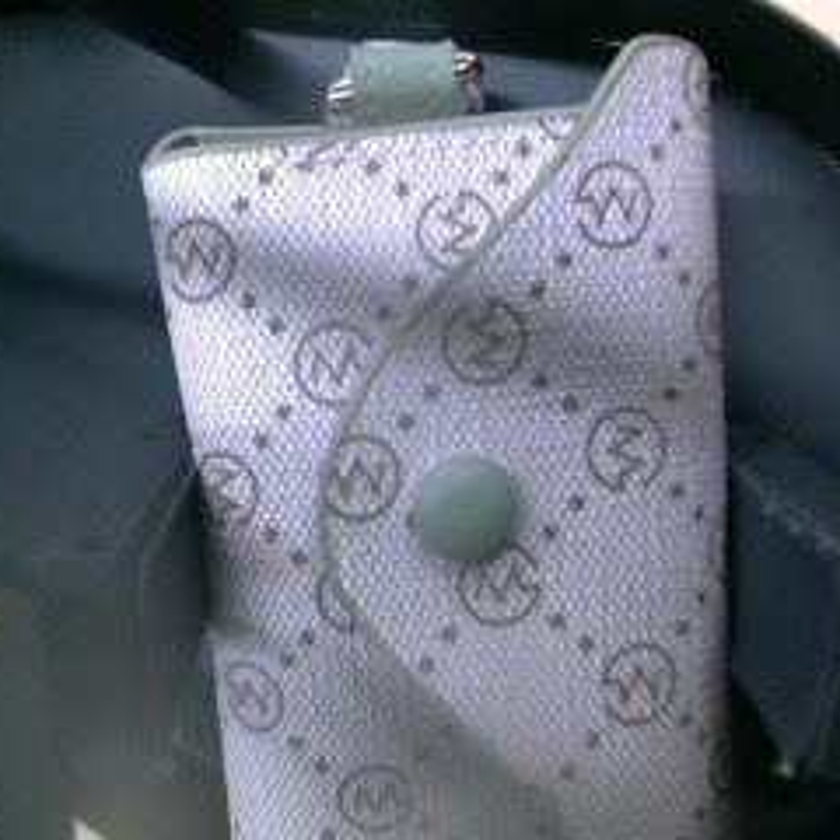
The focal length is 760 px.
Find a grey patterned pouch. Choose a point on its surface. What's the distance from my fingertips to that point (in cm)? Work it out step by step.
Where the fingertips would meet: pixel (440, 463), depth ≈ 11.2 cm
Grey patterned pouch: pixel (446, 491), depth ≈ 7.6 cm
Ahead = object depth - fingertip depth = 7.6 - 11.2 = -3.6 cm
Right of the fingertips ≈ -0.2 cm
Down from the fingertips ≈ 0.1 cm
Total distance = sqrt(ahead^2 + right^2 + down^2) = sqrt((-3.6)^2 + (-0.2)^2 + 0.1^2) = 3.6 cm
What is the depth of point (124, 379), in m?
0.164
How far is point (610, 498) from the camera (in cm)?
7.7
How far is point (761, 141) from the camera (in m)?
0.108
